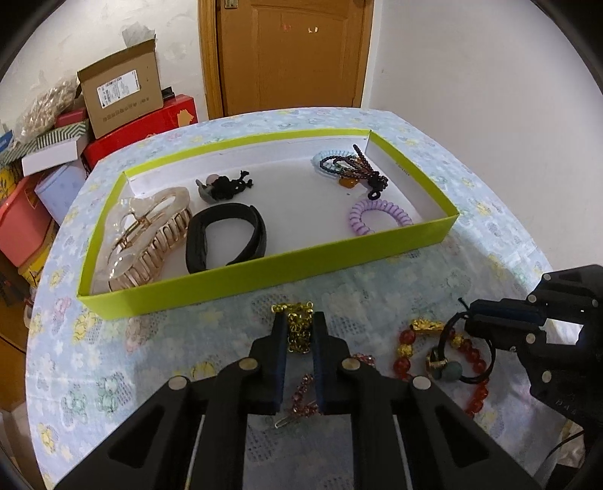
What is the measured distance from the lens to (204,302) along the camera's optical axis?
5.25 inches

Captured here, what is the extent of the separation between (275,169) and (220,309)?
0.150 metres

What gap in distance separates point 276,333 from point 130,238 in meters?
0.118

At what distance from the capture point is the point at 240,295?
0.138 metres

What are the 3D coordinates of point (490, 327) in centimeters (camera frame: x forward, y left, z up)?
(10.1, -11.8, -4.2)

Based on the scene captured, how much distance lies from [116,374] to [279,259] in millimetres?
129

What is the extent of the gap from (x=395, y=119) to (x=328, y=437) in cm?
48.6

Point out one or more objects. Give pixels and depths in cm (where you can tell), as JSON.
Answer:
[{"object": "wooden door", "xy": [294, 57]}, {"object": "pink sparkly hair clip", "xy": [305, 409], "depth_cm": 9.8}, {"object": "gold chain", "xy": [298, 332]}, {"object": "red bead bracelet", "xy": [403, 362]}, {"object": "green-walled box", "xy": [264, 275], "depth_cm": 12.8}, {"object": "black band", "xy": [226, 236]}]

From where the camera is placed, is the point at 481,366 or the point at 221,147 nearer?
the point at 481,366

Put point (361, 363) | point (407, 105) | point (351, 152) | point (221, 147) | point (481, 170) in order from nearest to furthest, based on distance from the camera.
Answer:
point (361, 363) < point (221, 147) < point (351, 152) < point (481, 170) < point (407, 105)

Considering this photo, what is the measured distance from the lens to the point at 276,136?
0.694ft

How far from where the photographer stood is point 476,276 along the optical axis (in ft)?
0.496

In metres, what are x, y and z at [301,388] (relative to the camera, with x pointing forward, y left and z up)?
(0.104, -0.002, -0.065)

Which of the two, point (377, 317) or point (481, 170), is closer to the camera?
point (377, 317)

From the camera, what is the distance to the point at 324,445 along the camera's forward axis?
88mm

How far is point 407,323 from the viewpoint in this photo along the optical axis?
5.08 inches

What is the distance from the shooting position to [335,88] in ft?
3.226

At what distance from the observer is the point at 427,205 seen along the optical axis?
18.0 cm
